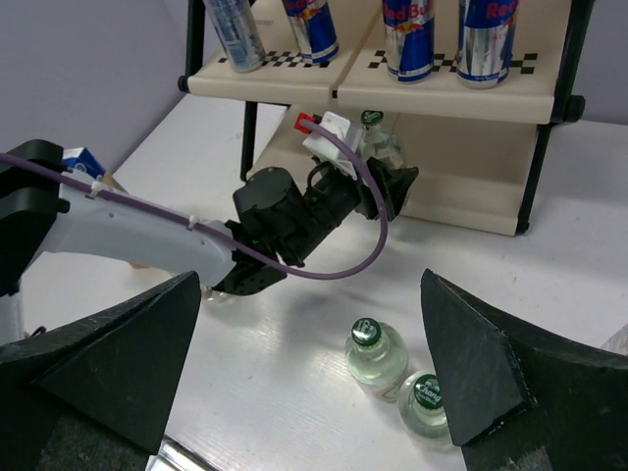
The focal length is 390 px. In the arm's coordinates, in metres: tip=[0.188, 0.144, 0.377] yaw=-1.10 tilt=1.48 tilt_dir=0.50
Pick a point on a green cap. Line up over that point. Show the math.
Green cap: at (367, 329)
Spot straight below the gripper: (399, 425)
Gap right in the picture ≈ -0.007 m
Gap up in the picture ≈ 0.056 m
Picture right, in the arm's axes = (cos(yaw), sin(yaw)) = (cos(-1.10), sin(-1.10)) = (0.454, -0.891)
Picture up, in the arm's axes = (-sin(yaw), cos(yaw)) = (0.891, 0.454)
Move = gap right × picture right + gap up × picture up = -0.007 × (0.454, -0.891) + 0.056 × (0.891, 0.454) = (0.047, 0.032) m
New position = tip + move = (0.188, 0.144) + (0.047, 0.032) = (0.235, 0.176) m
Distance to move = √(0.047² + 0.032²) = 0.057 m
Already lined up (within 0.02 m)? 0.057 ≥ 0.02, so no
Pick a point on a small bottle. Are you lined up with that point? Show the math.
Small bottle: at (376, 352)
Spot straight below the gripper: (399, 425)
Gap right in the picture ≈ -0.003 m
Gap up in the picture ≈ 0.042 m
Picture right, in the arm's axes = (cos(yaw), sin(yaw)) = (cos(-1.10), sin(-1.10)) = (0.454, -0.891)
Picture up, in the arm's axes = (-sin(yaw), cos(yaw)) = (0.891, 0.454)
Move = gap right × picture right + gap up × picture up = -0.003 × (0.454, -0.891) + 0.042 × (0.891, 0.454) = (0.036, 0.022) m
New position = tip + move = (0.188, 0.144) + (0.036, 0.022) = (0.224, 0.166) m
Distance to move = √(0.036² + 0.022²) = 0.042 m
Lined up (within 0.02 m)? 0.042 ≥ 0.02, so no
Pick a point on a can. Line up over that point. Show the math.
Can: at (487, 25)
Spot straight below the gripper: (399, 425)
Gap right in the picture ≈ 0.137 m
Gap up in the picture ≈ 0.287 m
Picture right, in the arm's axes = (cos(yaw), sin(yaw)) = (cos(-1.10), sin(-1.10)) = (0.454, -0.891)
Picture up, in the arm's axes = (-sin(yaw), cos(yaw)) = (0.891, 0.454)
Move = gap right × picture right + gap up × picture up = 0.137 × (0.454, -0.891) + 0.287 × (0.891, 0.454) = (0.318, 0.008) m
New position = tip + move = (0.188, 0.144) + (0.318, 0.008) = (0.506, 0.152) m
Distance to move = √(0.318² + 0.008²) = 0.318 m
Already lined up (within 0.02 m)? 0.318 ≥ 0.02, so no
